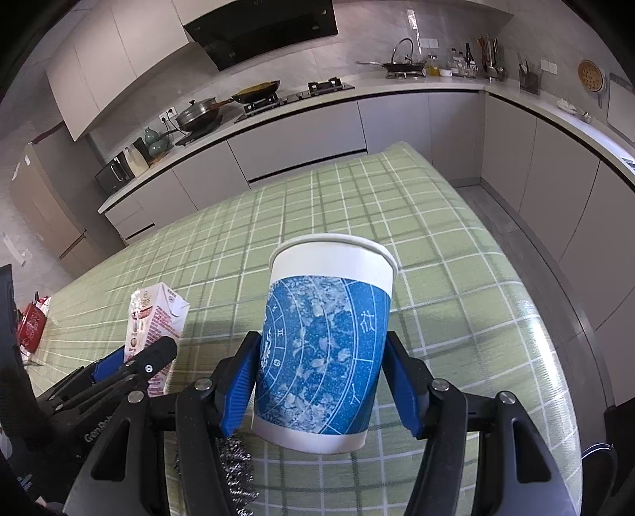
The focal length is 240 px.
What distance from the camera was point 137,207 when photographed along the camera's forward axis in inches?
55.02

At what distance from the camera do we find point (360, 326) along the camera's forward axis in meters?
0.090

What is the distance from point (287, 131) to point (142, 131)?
1406mm

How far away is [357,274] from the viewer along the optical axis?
0.095m

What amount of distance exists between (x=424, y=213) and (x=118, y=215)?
210.8 centimetres

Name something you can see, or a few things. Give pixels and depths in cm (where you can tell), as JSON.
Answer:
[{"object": "steel-wool scourer", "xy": [238, 472]}, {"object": "cup", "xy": [328, 341], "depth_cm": 8.7}]

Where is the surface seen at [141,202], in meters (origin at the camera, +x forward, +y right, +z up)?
(1.368, -1.279, 0.515)

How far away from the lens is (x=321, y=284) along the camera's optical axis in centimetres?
9.3

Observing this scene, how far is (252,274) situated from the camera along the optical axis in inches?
8.90

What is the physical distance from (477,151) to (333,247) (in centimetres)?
173.2

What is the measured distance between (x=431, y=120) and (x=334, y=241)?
1.481 m

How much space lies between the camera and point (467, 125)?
1087 millimetres

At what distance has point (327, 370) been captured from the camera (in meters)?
0.084

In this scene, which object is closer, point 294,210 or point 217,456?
point 217,456

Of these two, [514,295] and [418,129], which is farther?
[418,129]

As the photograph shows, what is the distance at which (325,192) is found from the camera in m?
0.283

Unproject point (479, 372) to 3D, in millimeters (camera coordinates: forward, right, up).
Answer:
(117, 100, -62)

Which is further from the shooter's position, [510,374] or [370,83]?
[370,83]
